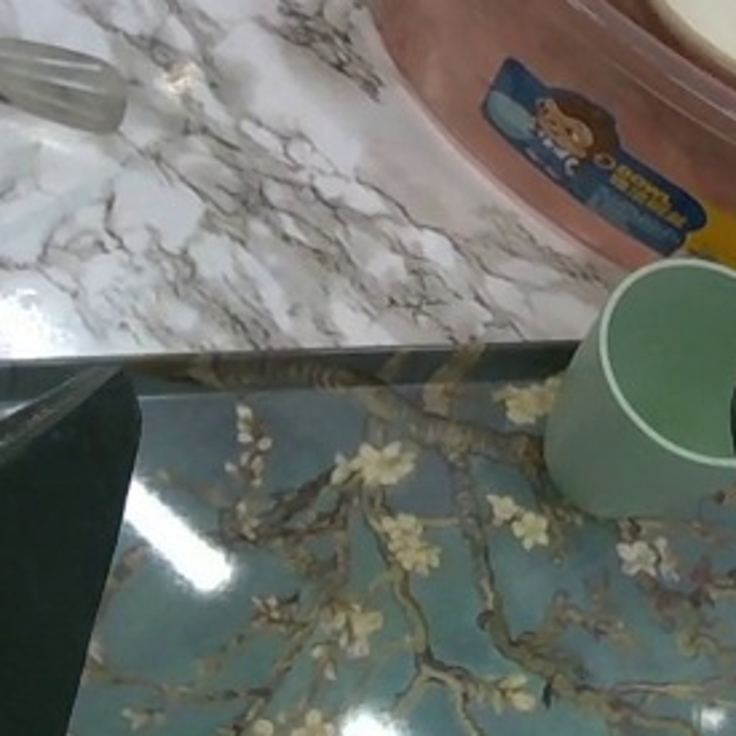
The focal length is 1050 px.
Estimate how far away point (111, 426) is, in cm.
13.8
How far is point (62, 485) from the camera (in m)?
0.123
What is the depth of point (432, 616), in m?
0.400
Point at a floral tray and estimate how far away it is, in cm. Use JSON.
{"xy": [373, 649], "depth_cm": 39.0}
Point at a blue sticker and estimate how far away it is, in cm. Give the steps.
Location: (558, 127)
Edge pixels: (499, 77), (686, 237)
Apparent size = √((686 - 499)² + (237 - 77)²) = 246 px
Physical size ≈ 10.2 cm
Distance = focal length · physical size / apparent size = 1050 · 10.2 / 246 = 43.5 cm
